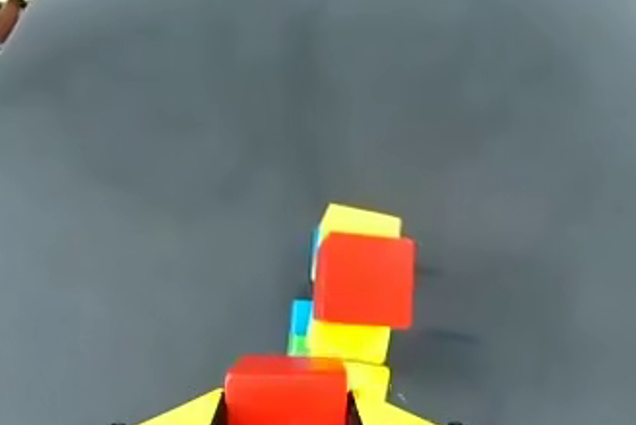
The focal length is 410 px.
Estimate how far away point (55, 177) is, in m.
0.251
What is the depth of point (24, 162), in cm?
25.2
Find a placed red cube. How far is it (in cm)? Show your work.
Location: (363, 274)
Edges: (317, 276), (413, 283)
Apparent span = sqrt((413 - 317)^2 + (283 - 276)^2) = 96 px
True span: about 3.2 cm
Depth = focal length * true span / apparent span = 410 * 3.2 / 96 = 13.7 cm
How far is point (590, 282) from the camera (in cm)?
25.4
